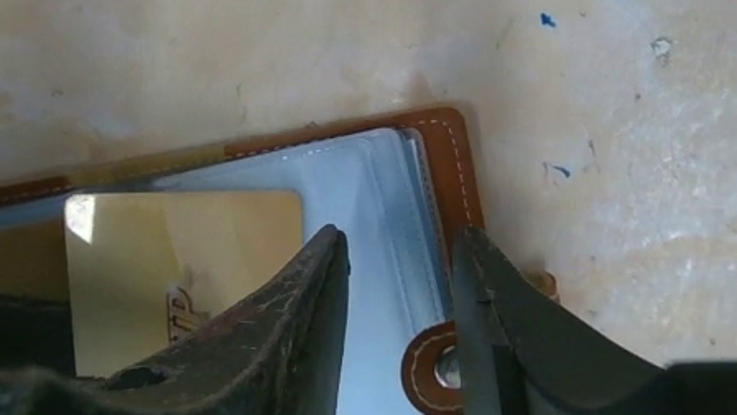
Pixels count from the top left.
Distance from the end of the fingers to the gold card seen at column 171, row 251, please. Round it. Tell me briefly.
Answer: Something like 6 cm.
